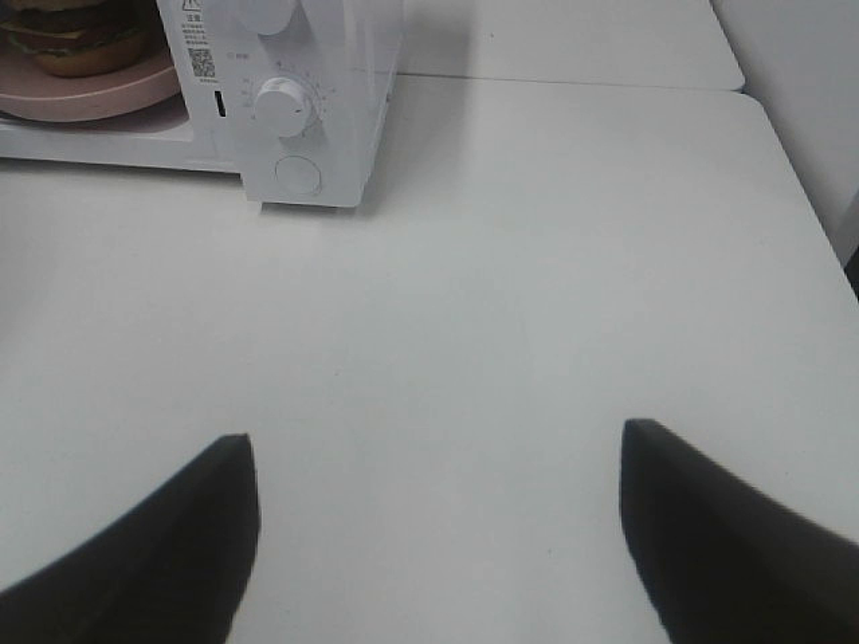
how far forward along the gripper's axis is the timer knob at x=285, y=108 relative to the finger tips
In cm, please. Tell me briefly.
Approximately 36.9 centimetres.
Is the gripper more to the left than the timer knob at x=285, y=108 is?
Nope
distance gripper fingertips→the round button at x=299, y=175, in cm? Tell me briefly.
I'd put it at 42.3 centimetres.
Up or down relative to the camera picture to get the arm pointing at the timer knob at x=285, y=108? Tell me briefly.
Up from the camera's view.
